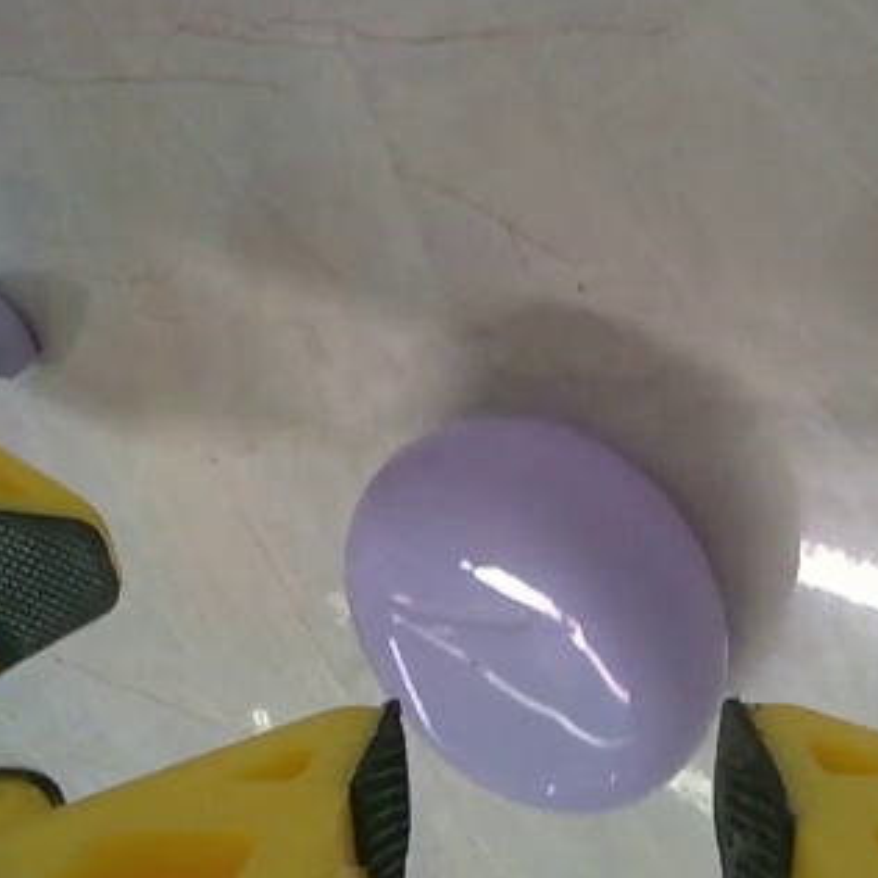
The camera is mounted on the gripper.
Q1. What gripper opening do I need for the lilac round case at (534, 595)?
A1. roughly 4.7 cm

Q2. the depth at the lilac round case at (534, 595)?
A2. Depth: 11.6 cm.

